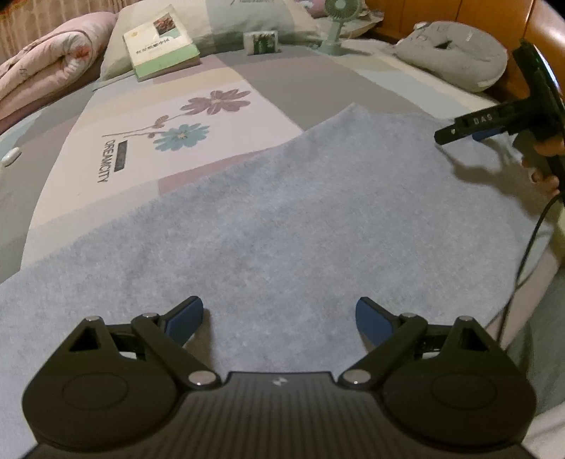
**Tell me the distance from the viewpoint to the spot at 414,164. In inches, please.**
9.6 in

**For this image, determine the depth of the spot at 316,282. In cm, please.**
16.6 cm

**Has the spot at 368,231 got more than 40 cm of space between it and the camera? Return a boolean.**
False

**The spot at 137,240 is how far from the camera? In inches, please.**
7.2 in

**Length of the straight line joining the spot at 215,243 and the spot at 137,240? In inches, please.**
2.5 in

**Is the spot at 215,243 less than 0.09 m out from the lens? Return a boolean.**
False

